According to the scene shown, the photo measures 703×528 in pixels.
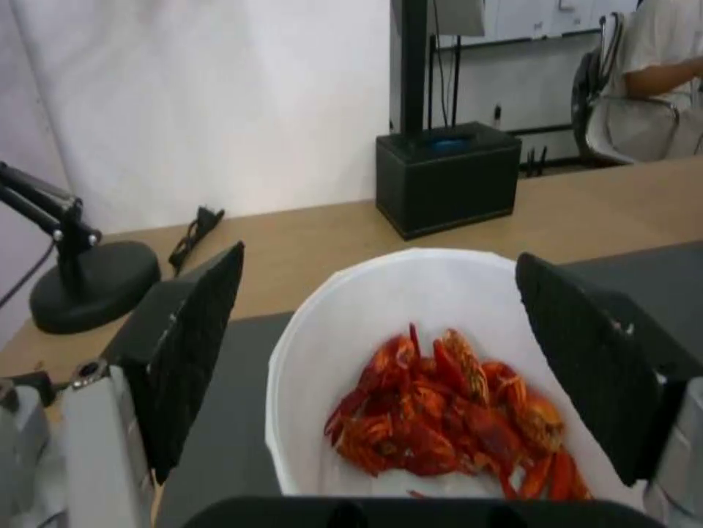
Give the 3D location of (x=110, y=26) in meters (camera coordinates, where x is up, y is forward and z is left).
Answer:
(0.266, 0.525, 0.363)

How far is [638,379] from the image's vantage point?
0.078 metres

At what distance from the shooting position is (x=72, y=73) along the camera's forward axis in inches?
21.10

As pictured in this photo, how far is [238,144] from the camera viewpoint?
24.08 inches

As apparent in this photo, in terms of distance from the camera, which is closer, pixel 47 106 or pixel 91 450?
pixel 91 450

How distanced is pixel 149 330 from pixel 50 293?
0.496 meters

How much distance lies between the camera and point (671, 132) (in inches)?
62.70

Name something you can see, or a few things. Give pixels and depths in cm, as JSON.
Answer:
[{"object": "bowl", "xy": [351, 293], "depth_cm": 29.2}]

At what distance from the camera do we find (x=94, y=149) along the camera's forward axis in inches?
22.59

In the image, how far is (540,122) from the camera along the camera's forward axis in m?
3.096

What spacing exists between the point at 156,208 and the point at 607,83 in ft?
7.047

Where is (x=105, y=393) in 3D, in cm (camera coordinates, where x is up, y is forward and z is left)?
(-2.0, 7.1, 5.1)

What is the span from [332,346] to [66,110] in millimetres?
561

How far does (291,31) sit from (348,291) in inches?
16.52

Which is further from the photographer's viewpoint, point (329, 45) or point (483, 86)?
point (483, 86)

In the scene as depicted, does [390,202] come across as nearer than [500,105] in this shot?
Yes

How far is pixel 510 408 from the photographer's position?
26.5cm

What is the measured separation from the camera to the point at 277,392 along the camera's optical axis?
209 mm
